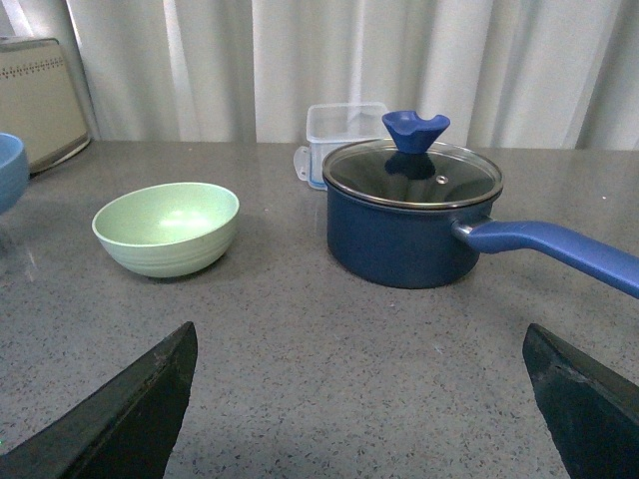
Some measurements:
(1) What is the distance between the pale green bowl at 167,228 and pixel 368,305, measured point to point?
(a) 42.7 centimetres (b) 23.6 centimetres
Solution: b
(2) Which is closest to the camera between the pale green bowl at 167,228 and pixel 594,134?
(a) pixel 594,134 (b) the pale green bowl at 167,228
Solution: b
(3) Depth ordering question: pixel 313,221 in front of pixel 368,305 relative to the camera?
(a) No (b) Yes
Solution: a
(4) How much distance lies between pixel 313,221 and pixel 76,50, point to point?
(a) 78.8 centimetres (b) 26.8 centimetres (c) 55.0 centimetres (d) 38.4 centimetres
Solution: c
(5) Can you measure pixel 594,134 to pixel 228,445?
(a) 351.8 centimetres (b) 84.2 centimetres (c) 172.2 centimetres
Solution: b
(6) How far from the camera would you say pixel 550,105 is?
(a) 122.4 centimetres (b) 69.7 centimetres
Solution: b
